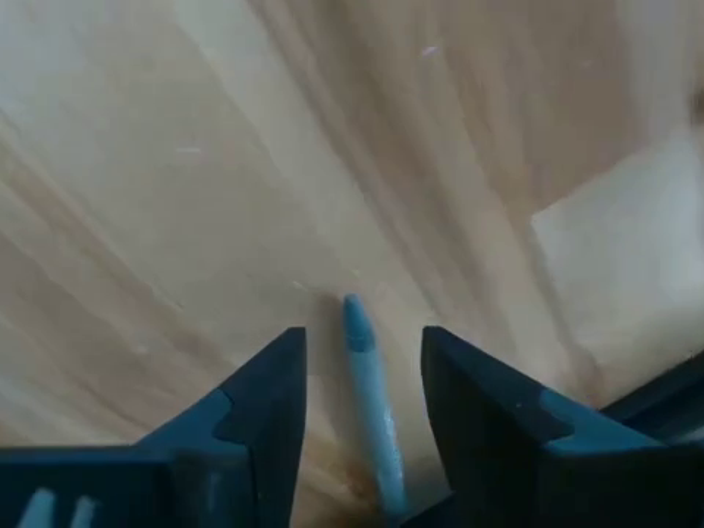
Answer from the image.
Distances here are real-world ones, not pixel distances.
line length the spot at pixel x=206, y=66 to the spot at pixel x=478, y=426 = 7.9 cm
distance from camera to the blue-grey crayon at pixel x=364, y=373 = 13.1 cm
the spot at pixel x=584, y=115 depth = 11.3 cm
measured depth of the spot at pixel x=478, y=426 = 7.7 cm
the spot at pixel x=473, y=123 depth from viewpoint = 10.7 cm
